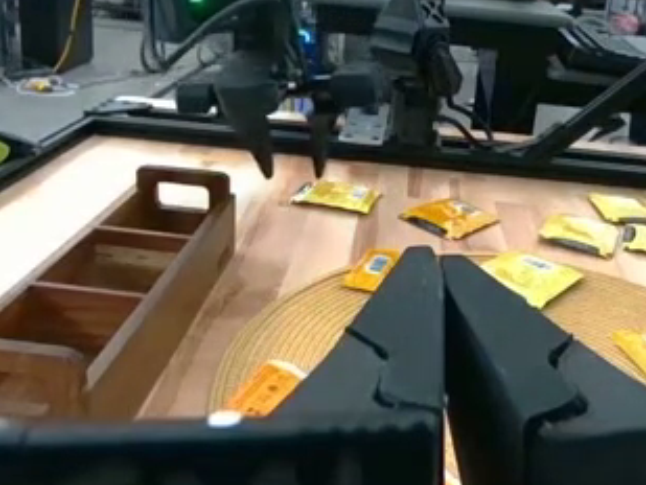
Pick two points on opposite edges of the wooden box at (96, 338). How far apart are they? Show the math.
True span ≈ 10.0 cm
Edge pixels: (41, 268), (144, 398)
Span in pixels = sqrt((144 - 41)^2 + (398 - 268)^2) = 166 px
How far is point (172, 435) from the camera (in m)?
0.036
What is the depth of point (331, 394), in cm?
6.3
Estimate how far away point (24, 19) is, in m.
3.730
